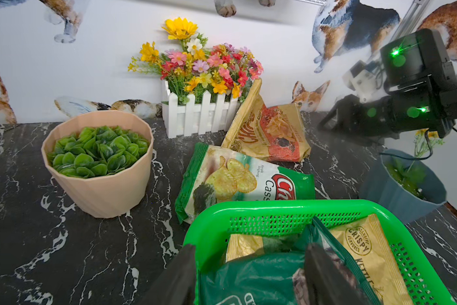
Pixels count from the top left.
Q: depth from camera for the green basket at column 252, row 218
Answer in millimetres. Return JSON.
A: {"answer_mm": 337}
Q: How close are the fingertips to the blue pot at column 380, row 189, distance-wise? Answer in millimetres. Return JSON.
A: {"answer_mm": 449}
